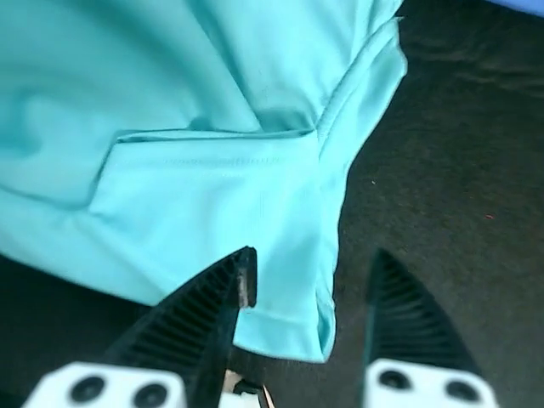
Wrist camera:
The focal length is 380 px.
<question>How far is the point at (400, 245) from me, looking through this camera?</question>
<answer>Roughly 8.6 in.</answer>
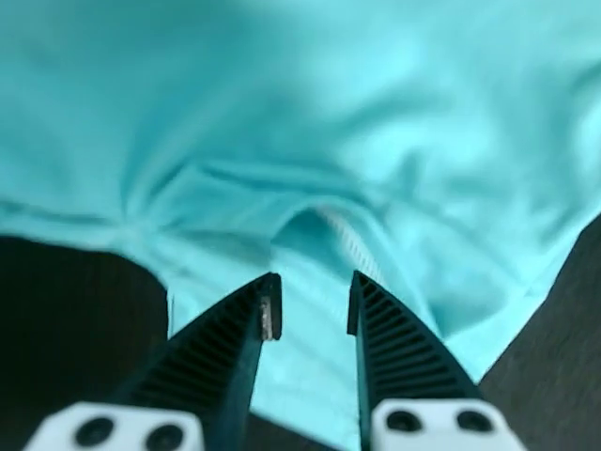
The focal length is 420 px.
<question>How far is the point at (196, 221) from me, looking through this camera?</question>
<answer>Roughly 5.9 in.</answer>
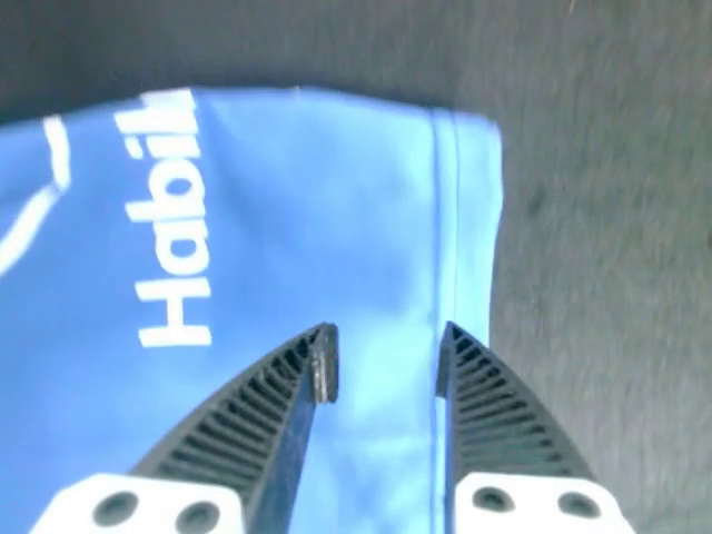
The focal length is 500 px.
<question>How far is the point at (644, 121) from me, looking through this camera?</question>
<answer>Roughly 6.6 in.</answer>
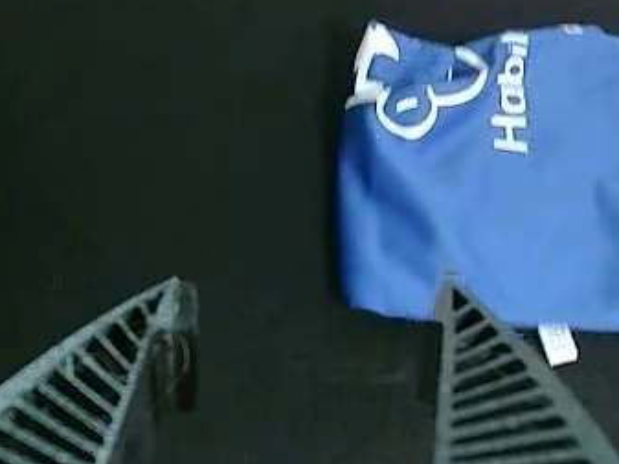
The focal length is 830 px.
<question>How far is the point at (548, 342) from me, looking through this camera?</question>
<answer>Roughly 15.6 in.</answer>
